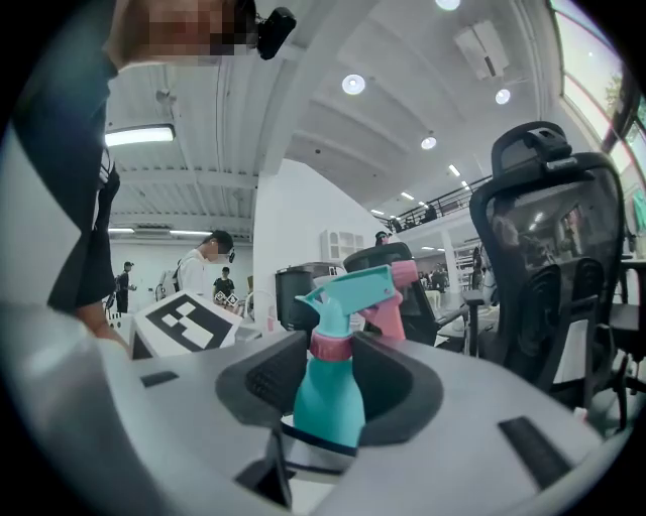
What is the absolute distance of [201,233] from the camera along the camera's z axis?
3.368 metres

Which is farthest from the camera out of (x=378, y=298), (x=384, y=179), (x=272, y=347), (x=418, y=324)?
(x=384, y=179)

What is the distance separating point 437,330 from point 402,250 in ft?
1.125

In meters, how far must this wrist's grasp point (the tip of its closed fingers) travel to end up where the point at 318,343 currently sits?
0.011

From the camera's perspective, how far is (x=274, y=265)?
1764mm

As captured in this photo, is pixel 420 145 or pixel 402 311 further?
pixel 420 145

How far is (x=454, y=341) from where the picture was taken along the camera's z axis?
2.165ft

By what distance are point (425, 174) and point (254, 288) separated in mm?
6062

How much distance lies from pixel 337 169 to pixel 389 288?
571.7 centimetres

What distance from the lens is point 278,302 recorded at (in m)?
1.593

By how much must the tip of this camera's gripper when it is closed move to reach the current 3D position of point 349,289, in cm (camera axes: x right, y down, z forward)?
(2.2, -2.9, 0.2)

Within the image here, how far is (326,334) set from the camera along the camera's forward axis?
0.336 ft

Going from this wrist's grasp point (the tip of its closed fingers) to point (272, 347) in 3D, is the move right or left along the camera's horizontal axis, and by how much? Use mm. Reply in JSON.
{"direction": "left", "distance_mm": 25}

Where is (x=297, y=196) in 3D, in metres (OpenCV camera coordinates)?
(-0.627, -1.182, 2.813)

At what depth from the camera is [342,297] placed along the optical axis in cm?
10.8

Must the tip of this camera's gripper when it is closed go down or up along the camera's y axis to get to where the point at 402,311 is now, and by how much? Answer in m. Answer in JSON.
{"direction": "down", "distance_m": 0.196}

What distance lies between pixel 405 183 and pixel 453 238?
2.609 m

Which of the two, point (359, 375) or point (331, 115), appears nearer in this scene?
point (359, 375)

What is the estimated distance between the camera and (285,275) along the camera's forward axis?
1572 mm

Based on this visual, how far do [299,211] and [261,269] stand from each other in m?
1.502

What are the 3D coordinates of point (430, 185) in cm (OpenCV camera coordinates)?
(376.2, -265.1, 479.9)

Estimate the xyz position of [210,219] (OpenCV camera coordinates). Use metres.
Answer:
(-3.012, -0.953, 3.234)

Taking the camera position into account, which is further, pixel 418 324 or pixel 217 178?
pixel 217 178

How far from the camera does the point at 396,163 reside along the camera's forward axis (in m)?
4.823

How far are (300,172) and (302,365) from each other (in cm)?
350.9

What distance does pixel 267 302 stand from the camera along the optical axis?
1638 mm

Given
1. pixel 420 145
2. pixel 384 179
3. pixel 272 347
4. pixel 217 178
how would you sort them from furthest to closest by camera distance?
pixel 384 179 → pixel 420 145 → pixel 217 178 → pixel 272 347
